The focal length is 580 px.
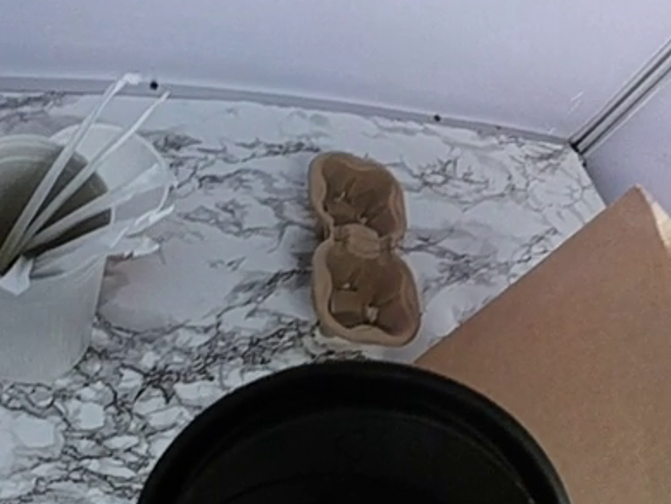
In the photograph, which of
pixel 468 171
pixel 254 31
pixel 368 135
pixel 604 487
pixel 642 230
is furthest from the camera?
pixel 468 171

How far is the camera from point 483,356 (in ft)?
1.265

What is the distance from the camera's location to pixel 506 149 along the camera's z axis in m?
0.851

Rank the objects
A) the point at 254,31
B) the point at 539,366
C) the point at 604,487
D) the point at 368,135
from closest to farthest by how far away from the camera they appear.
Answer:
the point at 604,487 < the point at 539,366 < the point at 254,31 < the point at 368,135

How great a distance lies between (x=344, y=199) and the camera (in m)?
0.619

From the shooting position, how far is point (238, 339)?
49.0 centimetres

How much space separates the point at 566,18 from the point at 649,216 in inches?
21.71

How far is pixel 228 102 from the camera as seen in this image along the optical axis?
64.3cm

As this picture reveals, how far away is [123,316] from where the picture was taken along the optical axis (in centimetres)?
45.4

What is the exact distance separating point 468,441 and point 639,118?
1.000 m

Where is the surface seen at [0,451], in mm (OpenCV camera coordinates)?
(-240, 140, 353)

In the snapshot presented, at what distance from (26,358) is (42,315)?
0.065 meters

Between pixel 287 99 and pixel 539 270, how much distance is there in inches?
16.64

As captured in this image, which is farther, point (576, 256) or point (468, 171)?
point (468, 171)

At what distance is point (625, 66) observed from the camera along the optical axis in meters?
0.853

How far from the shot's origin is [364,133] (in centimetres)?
71.7

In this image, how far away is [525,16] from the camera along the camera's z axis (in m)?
0.708

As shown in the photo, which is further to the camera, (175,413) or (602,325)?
(175,413)

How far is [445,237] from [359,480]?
60.0 centimetres

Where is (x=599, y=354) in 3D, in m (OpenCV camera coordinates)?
(0.145, 0.056, 0.294)

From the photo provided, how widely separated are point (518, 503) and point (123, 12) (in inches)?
23.22

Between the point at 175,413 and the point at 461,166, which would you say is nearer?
the point at 175,413

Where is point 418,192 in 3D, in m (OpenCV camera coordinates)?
(0.100, -0.072, 0.700)
